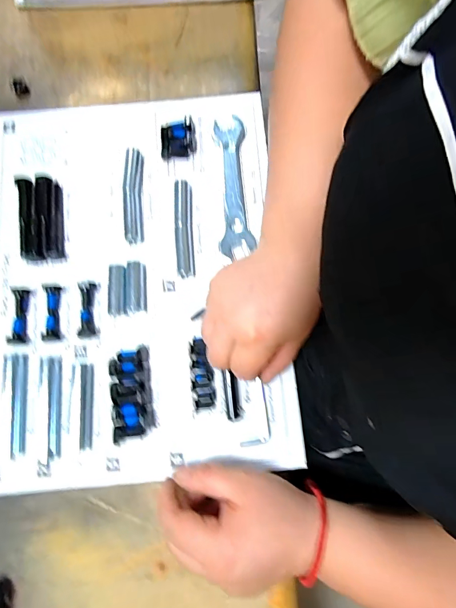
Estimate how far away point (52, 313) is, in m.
0.326
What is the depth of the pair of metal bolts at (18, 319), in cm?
33.3
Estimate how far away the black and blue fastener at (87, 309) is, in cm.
33.0
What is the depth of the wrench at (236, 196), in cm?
35.6
